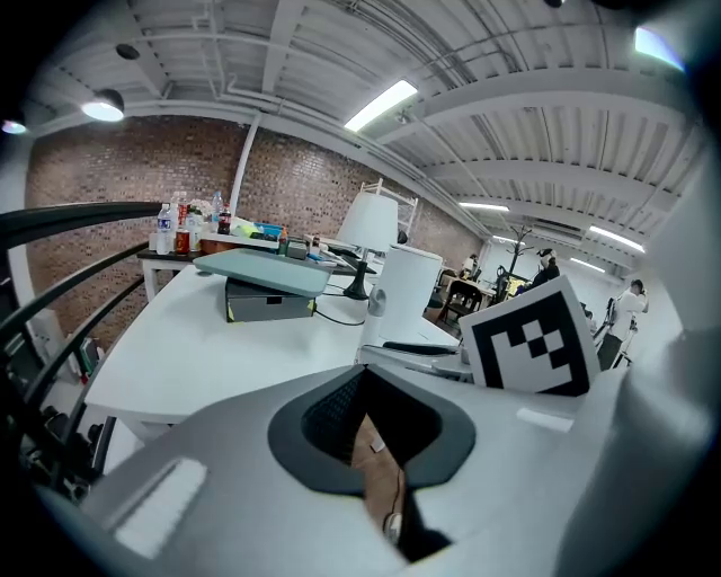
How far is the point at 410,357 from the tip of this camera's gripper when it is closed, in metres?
0.044

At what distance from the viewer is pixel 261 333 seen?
0.310m

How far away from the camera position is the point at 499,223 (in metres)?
4.337

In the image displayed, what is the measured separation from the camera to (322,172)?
266.0cm

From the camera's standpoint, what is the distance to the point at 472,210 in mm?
4493

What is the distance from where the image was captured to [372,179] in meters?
3.164

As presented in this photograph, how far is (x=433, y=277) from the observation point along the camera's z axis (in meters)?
0.384

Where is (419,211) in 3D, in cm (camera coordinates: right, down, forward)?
(152.2, -187.4, 410.3)

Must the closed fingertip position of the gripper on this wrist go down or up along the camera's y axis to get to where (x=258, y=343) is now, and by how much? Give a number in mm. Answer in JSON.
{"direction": "down", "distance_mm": 59}

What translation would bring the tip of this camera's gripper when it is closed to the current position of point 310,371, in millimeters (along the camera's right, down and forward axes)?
(-93, 95, 151)

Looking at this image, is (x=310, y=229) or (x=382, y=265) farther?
(x=310, y=229)

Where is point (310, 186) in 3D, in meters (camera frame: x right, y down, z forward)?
(-0.877, -1.680, 2.655)

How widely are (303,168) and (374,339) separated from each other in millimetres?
3186

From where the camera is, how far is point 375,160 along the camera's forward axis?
9.863 ft

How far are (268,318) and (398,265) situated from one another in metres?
0.315

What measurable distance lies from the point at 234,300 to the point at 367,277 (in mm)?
848

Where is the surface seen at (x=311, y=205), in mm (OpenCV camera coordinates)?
(-874, -1374, 2793)

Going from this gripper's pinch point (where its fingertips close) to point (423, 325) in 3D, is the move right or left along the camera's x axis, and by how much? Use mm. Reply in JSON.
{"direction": "right", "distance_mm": 196}

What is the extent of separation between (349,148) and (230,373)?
3.623 meters

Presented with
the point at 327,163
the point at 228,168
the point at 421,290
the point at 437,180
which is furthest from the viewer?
the point at 437,180

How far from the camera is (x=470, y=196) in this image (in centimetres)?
401.5

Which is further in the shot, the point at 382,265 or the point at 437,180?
the point at 437,180

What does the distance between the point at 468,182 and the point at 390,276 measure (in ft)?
14.931

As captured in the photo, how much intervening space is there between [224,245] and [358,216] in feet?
2.199

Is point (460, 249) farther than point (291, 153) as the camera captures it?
Yes

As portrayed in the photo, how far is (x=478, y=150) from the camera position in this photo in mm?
2108

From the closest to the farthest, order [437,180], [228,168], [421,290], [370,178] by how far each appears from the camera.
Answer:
[421,290] → [228,168] → [370,178] → [437,180]
